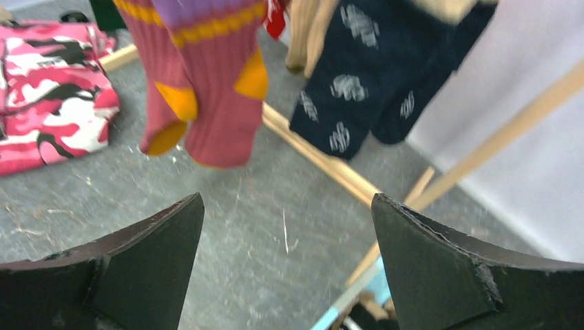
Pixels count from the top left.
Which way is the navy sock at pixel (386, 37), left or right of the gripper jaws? Right.
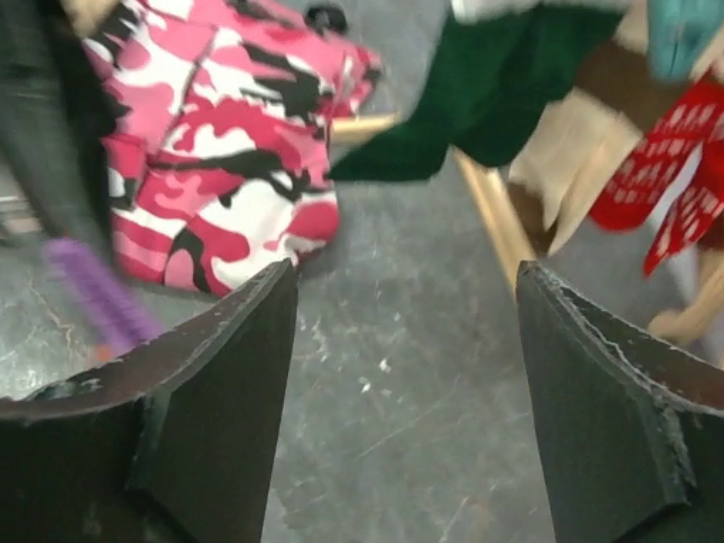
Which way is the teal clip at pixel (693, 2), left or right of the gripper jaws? Right.
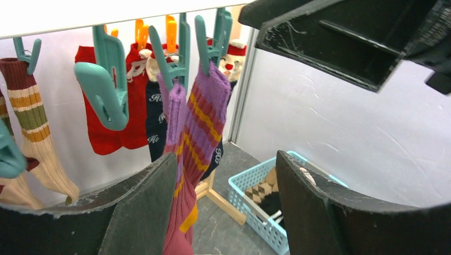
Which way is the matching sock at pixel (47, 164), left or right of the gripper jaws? Left.
